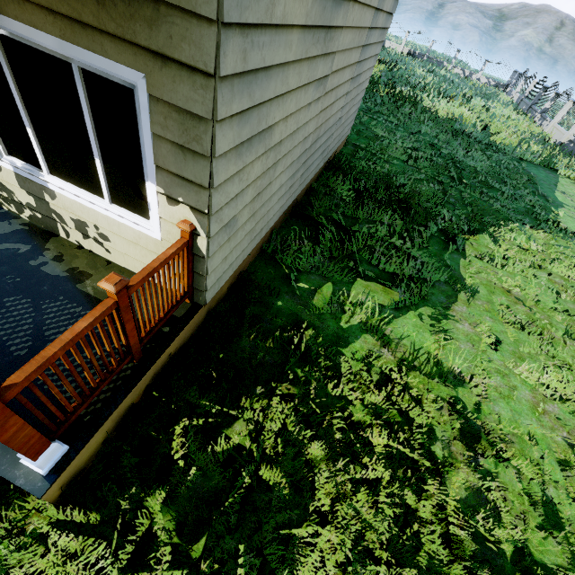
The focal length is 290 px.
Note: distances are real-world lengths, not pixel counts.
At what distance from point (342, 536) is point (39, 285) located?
3.78 m

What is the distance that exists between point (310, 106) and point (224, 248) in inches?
91.2

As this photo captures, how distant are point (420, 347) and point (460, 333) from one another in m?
1.22

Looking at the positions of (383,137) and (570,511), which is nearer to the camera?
(570,511)

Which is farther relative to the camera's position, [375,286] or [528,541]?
[375,286]

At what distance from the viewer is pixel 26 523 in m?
2.13

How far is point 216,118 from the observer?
1.91 metres

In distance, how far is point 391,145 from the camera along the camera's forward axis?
395 inches

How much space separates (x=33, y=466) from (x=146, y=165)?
237cm

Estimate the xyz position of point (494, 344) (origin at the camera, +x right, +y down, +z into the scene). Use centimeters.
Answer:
(331, 91, 460)

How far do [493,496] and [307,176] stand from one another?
18.0ft

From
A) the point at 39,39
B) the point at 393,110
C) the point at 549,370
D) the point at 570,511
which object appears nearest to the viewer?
the point at 39,39

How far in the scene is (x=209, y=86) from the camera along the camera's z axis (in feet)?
5.85

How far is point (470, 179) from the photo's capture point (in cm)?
995

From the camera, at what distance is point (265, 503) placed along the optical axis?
2.44m

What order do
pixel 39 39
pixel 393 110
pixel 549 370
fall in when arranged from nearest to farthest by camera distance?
1. pixel 39 39
2. pixel 549 370
3. pixel 393 110

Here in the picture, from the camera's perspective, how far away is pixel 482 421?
11.8 ft

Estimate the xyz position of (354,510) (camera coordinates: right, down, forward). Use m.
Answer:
(0.60, 2.01, 2.58)

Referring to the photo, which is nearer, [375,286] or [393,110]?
[375,286]

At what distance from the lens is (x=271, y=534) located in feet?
7.98

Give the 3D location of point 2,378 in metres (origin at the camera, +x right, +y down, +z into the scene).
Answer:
(-2.35, 0.75, 2.37)

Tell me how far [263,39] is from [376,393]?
355 cm

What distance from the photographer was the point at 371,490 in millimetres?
2789
